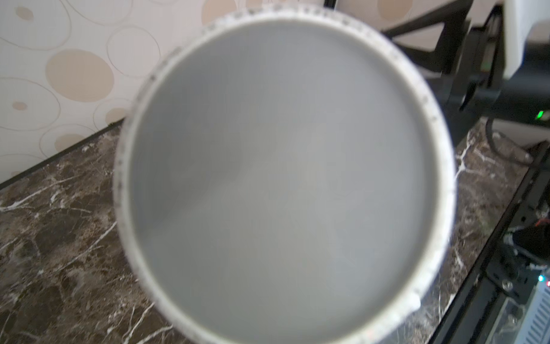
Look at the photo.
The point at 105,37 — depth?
39.7 centimetres.

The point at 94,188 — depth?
41.8 centimetres.

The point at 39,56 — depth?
35.5 centimetres.

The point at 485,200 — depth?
43.9 centimetres.

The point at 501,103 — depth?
15.5 centimetres.

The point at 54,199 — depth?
40.6 centimetres.

